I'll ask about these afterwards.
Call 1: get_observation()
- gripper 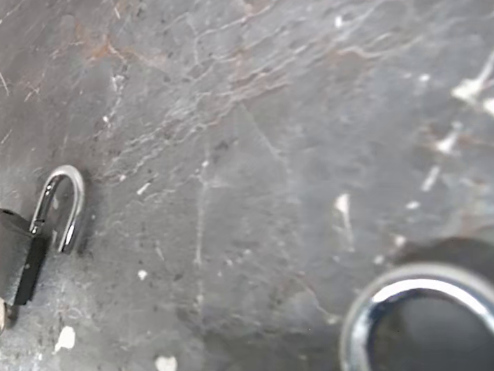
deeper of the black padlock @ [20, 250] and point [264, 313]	The black padlock @ [20, 250]
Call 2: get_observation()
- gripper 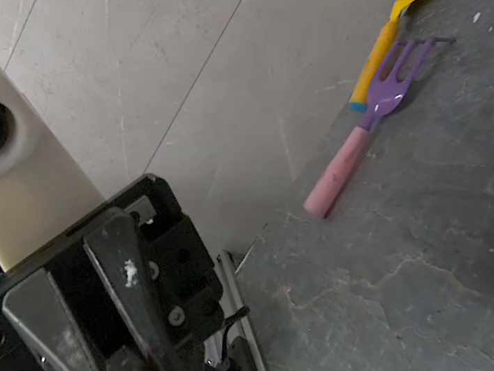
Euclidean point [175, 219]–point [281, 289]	15 in
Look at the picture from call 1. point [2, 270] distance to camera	7 in
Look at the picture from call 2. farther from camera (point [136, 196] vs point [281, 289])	Point [281, 289]
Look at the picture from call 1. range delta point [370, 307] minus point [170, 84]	-2 in
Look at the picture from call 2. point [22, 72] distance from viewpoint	25 in
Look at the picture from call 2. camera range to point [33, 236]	7 in
